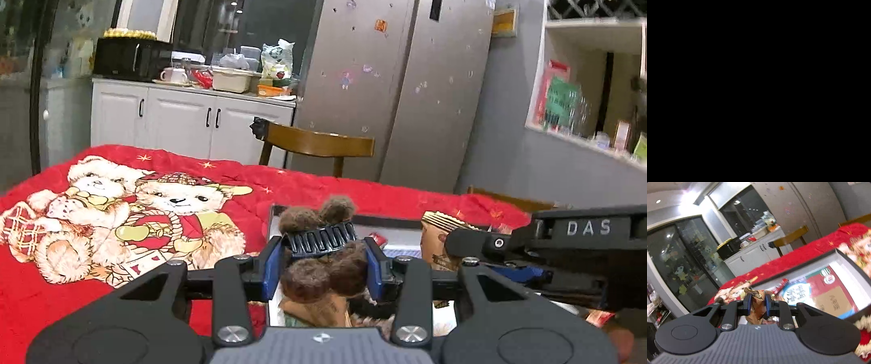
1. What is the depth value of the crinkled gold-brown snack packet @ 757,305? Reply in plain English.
The camera sees the crinkled gold-brown snack packet @ 757,305 at a depth of 13cm.
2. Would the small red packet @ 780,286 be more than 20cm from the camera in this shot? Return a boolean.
true
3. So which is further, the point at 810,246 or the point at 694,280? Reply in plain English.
Seen from the camera, of the point at 810,246 and the point at 694,280 the further one is the point at 694,280.
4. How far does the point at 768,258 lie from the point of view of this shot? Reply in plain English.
Judging by eye, the point at 768,258 is 187cm from the camera.
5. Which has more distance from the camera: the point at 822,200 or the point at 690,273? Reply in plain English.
Measured from the camera, the farther of the point at 690,273 and the point at 822,200 is the point at 690,273.
